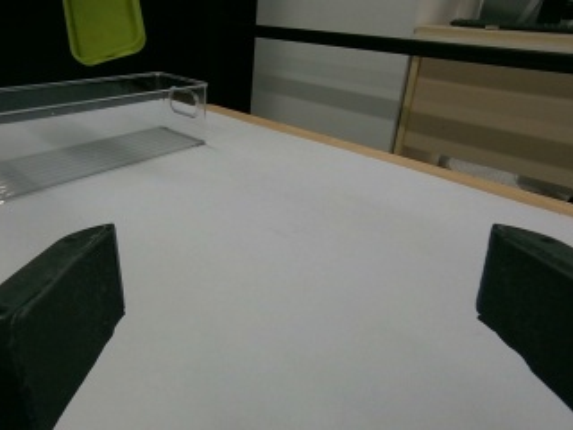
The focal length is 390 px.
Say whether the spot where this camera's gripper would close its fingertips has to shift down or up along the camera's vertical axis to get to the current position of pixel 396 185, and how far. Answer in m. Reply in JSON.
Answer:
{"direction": "up", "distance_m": 0.037}

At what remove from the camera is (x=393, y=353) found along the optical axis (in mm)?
207

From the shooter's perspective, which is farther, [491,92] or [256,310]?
[491,92]

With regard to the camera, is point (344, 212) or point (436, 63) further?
point (436, 63)

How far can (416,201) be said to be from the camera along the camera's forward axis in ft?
1.24

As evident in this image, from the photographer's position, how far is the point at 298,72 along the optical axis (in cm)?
170.7

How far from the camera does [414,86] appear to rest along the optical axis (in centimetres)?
145.8

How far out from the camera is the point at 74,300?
68 mm

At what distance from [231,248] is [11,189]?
0.20m

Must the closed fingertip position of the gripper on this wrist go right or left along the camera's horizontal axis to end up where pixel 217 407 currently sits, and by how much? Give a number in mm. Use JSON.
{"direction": "left", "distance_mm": 33}

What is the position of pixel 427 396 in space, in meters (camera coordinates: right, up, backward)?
(0.066, -0.085, -0.185)

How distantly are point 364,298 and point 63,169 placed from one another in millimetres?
292

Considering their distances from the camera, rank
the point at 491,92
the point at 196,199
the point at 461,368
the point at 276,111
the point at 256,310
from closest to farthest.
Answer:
the point at 461,368, the point at 256,310, the point at 196,199, the point at 491,92, the point at 276,111

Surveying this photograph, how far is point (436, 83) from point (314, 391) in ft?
4.72

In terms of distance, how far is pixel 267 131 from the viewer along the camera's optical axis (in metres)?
0.55

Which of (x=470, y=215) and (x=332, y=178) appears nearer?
(x=470, y=215)

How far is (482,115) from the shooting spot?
4.429ft

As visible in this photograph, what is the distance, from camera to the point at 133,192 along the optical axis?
35.1cm

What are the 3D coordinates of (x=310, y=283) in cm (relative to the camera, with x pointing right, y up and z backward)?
(1.5, -4.5, -25.4)

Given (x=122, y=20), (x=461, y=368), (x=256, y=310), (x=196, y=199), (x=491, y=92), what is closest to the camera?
(x=461, y=368)

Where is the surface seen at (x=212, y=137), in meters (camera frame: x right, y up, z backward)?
(-0.098, 0.103, -0.509)

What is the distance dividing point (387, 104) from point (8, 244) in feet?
4.76

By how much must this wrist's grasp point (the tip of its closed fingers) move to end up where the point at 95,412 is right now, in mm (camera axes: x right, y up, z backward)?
(-84, -78, -49)

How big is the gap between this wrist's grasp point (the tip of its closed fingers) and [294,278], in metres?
0.15

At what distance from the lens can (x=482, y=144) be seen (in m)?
1.39

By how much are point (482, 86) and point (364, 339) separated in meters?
1.35

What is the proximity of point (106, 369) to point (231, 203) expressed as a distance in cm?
19.0
